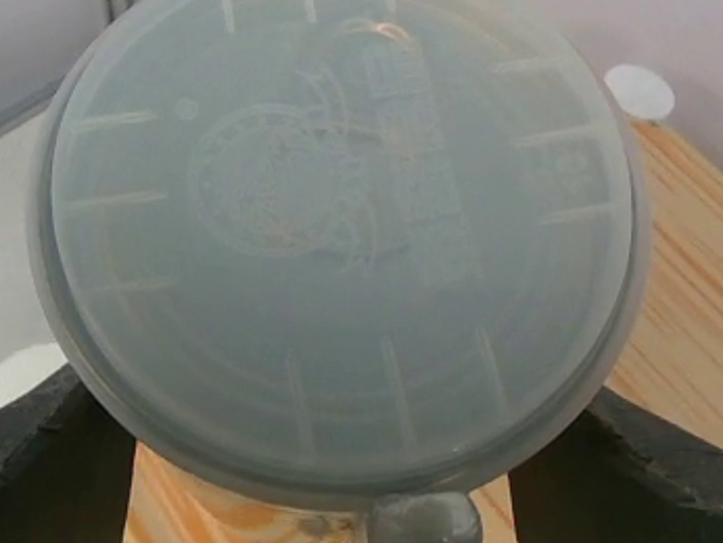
viewer distance to the spot at (358, 147): 9 cm
viewer distance to the spot at (669, 485): 8 cm
estimated depth of the spot at (301, 487): 8 cm
the spot at (669, 485) ↔ the spot at (632, 36) distance: 46 cm
the spot at (101, 425) camera range: 11 cm
the spot at (552, 535)-the spot at (632, 36) closer to camera: the spot at (552, 535)
the spot at (105, 496) depth value: 11 cm
the spot at (105, 496) to the spot at (301, 487) straight line: 5 cm
